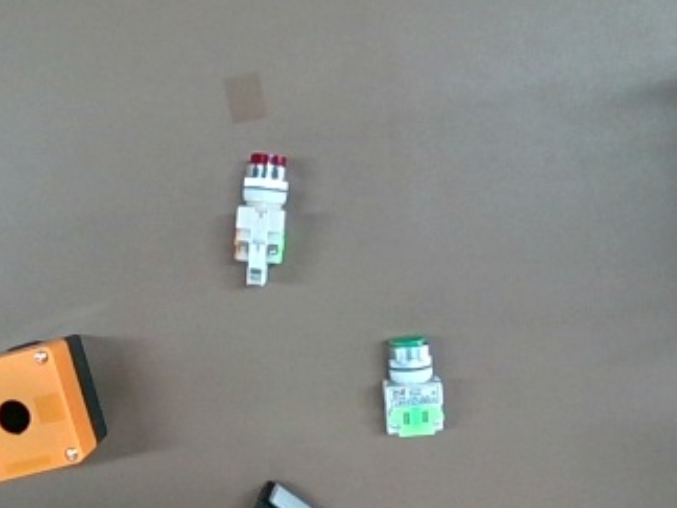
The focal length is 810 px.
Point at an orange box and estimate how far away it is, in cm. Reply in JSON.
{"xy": [24, 402], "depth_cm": 50.2}
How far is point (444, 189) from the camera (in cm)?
53.5
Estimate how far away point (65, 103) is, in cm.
53.4
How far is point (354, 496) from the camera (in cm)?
57.1
